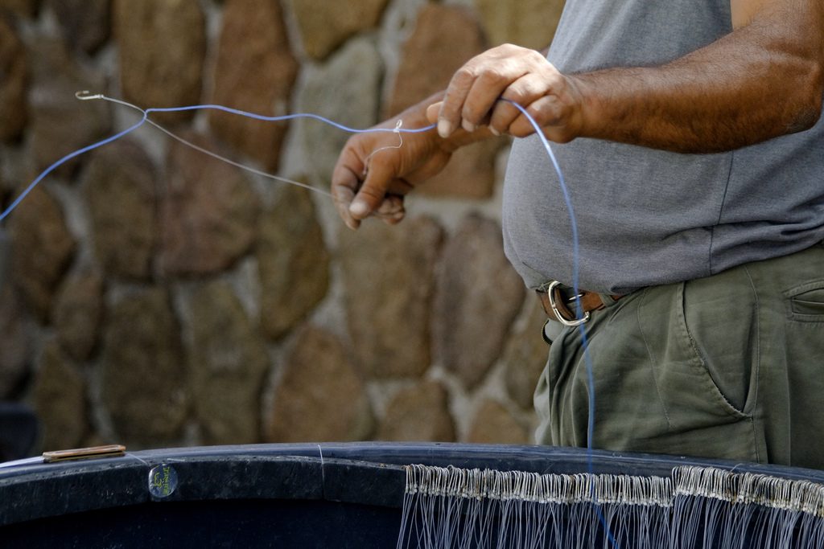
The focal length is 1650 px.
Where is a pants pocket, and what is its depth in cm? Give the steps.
Location: (697, 356)
Edges: (677, 284), (715, 425)
Span in pixels = √((715 − 677)² + (425 − 284)²) = 146 px
Physical span ≈ 16.3 cm
Distance = focal length × physical span / span in pixels = 1650 × 16.3 / 146 = 184.2 cm
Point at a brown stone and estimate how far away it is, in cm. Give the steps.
Location: (475, 301)
Edges: (467, 386), (481, 218)
Span in pixels = √((481 − 467)² + (386 − 218)²) = 169 px
Physical span ≈ 28.4 cm
Distance = focal length × physical span / span in pixels = 1650 × 28.4 / 169 = 277.3 cm
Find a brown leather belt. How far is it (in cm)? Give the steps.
Location: (568, 304)
Edges: (541, 302), (619, 299)
Span in pixels = √((619 − 541)² + (302 − 299)²) = 78 px
Physical span ≈ 9.4 cm
Distance = focal length × physical span / span in pixels = 1650 × 9.4 / 78 = 198.8 cm
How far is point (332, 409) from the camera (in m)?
3.02
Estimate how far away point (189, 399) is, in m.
3.23
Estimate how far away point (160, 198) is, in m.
3.21
